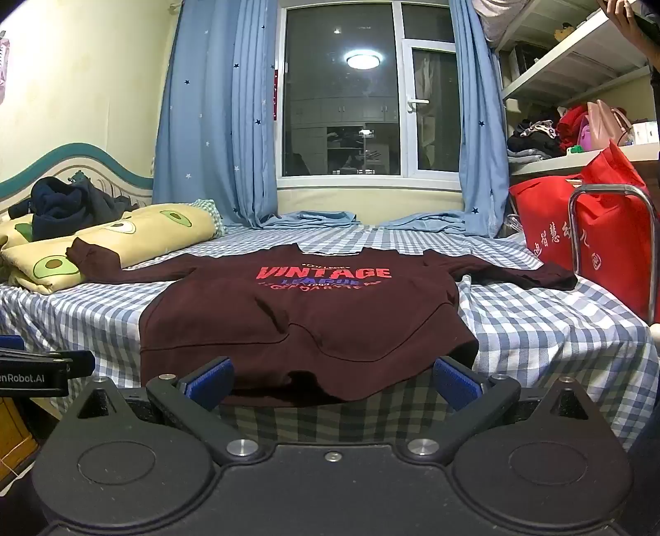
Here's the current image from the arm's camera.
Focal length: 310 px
The spot at pixel [568, 201] is how far from the camera in millimeters? No need to be exact.
547

In this photo, does the spot at pixel [214, 63] lie less than 800 mm from the point the shot was taken from? (Y/N)
N.

How far does the camera sit from the spot at pixel [338, 393] in millimeters? No need to be exact.
292

Find out if the spot at pixel [220, 275] is farther than 400 mm from the camera
(Y/N)
Y.

If you measured from the camera, would the spot at pixel [370, 89] or the spot at pixel [516, 238] be closer?
spot at pixel [516, 238]

How far away from the viewer does the spot at pixel [432, 214] sit in millimeters? No need to be exact.
1610

